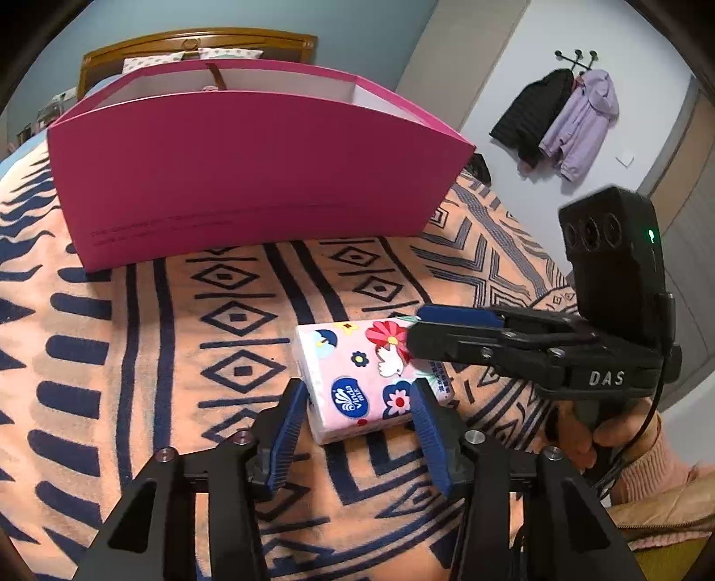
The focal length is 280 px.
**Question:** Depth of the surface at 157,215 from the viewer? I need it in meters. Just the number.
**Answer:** 0.118

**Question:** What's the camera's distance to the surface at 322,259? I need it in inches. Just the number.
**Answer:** 7.5

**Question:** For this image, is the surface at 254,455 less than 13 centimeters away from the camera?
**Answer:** yes

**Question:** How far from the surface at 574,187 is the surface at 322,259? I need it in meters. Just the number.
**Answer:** 1.473

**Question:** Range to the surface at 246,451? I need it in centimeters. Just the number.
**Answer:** 6.9

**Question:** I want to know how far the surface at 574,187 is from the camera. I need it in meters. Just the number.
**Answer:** 0.958

